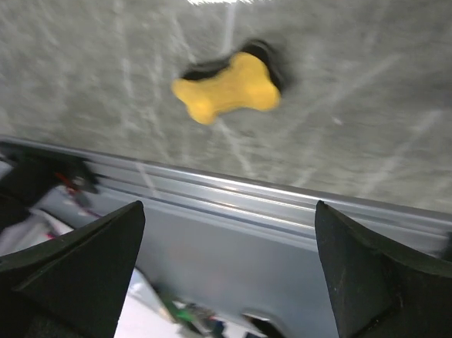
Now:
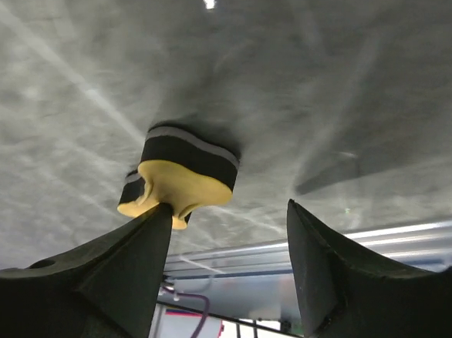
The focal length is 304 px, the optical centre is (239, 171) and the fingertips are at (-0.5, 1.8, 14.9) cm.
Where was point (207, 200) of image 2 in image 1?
[252, 101]
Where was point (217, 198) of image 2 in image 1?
[260, 101]
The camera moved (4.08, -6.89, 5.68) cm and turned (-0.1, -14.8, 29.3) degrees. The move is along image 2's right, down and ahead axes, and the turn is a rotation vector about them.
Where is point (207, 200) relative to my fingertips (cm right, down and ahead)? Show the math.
Match in image 1: (252, 101)
Lens distortion: small
Corrected for the turn = (252, 101) rotated by (0.1, 14.8, -29.3) degrees = (292, 81)
Disparity in y = 81 - 200 = -119 px
Pixels from centre = 81 - 171 = -90 px
Depth = (focal length * move down - pixels from centre * move ahead) / disparity = (304 * (-6.89) - (-90) * 5.68) / (-119) = (-2094.56 - (-511.2)) / (-119) = -1583.36 / (-119) = 13.3 cm
Right of the camera = (x - centre x) * depth / focal length = (207 - 239) * 13.3 / 304 = -1.4 cm
Down from the camera = (y - centre y) * depth / focal length = (200 - 171) * 13.3 / 304 = 1.3 cm
Offset = (right, down, depth) - fingertips = (-1.4, 1.3, 13.3) - (-0.5, 1.8, 14.9) = (-0.9, -0.5, -1.6) cm
Is that point where the fingertips would close? maybe
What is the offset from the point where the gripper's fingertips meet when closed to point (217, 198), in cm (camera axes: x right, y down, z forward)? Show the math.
Match in image 1: (260, 101)
Lens distortion: small
Corrected for the turn = (260, 101) rotated by (0.1, 14.8, -29.3) degrees = (299, 76)
Disparity in y = 76 - 198 = -122 px
Pixels from centre = 76 - 171 = -95 px
Depth = (focal length * move down - pixels from centre * move ahead) / disparity = (304 * (-6.89) - (-95) * 5.68) / (-122) = (-2094.56 - (-539.6)) / (-122) = -1554.96 / (-122) = 12.7 cm
Right of the camera = (x - centre x) * depth / focal length = (217 - 239) * 12.7 / 304 = -0.9 cm
Down from the camera = (y - centre y) * depth / focal length = (198 - 171) * 12.7 / 304 = 1.1 cm
Offset = (right, down, depth) - fingertips = (-0.9, 1.1, 12.7) - (-0.5, 1.8, 14.9) = (-0.4, -0.7, -2.2) cm
Is that point where the fingertips would close? no
